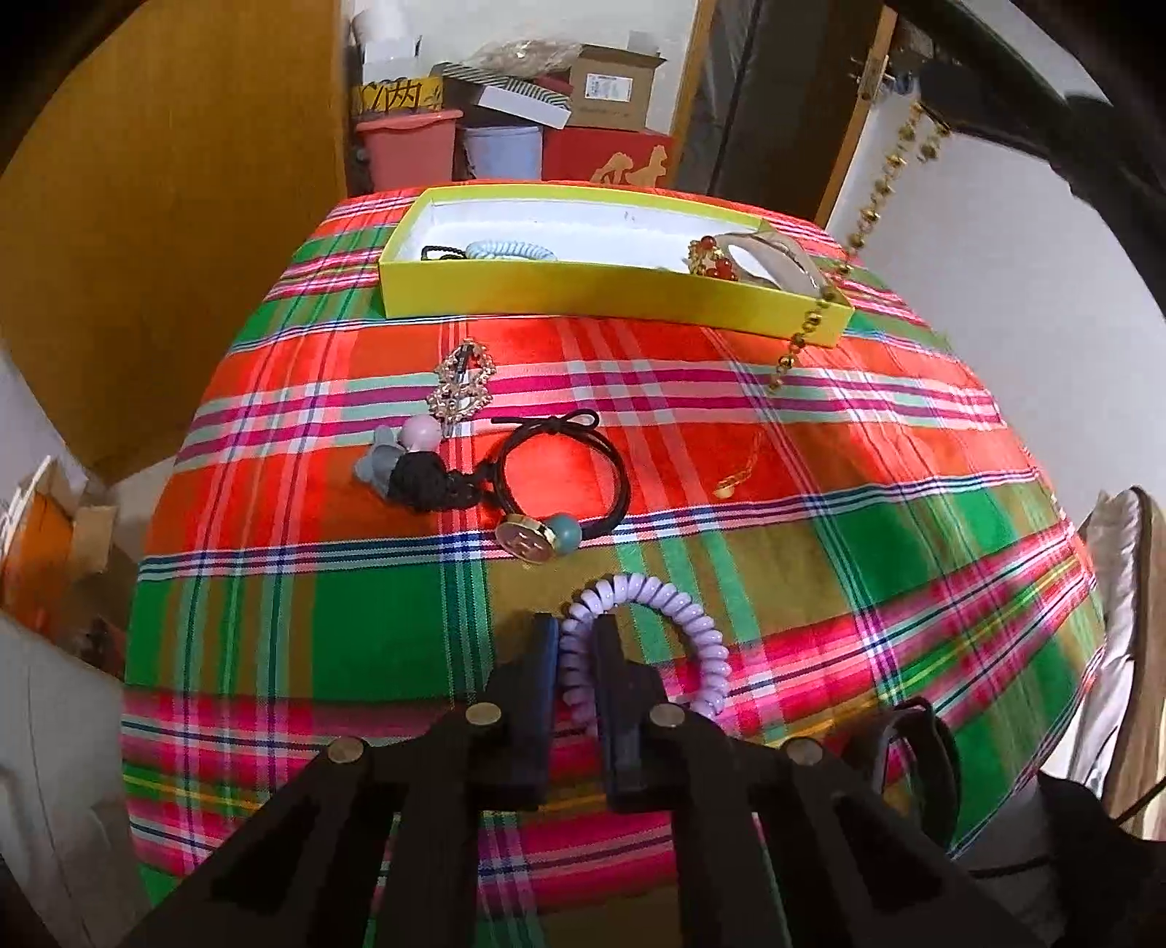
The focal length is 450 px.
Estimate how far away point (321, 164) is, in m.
0.45
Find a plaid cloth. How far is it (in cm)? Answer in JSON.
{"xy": [896, 551], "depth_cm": 16.1}
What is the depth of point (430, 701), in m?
0.11
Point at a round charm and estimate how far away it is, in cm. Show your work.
Location: (524, 538)
Edges: (497, 525), (555, 550)
Size in pixels = sqrt((555 - 497)^2 + (550 - 525)^2) = 63 px
Real size ≈ 1.9 cm
Depth = focal length * real size / size in pixels = 450 * 1.9 / 63 = 13.6 cm
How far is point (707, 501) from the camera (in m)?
0.16
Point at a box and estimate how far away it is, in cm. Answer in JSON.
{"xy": [601, 156], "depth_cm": 91.8}
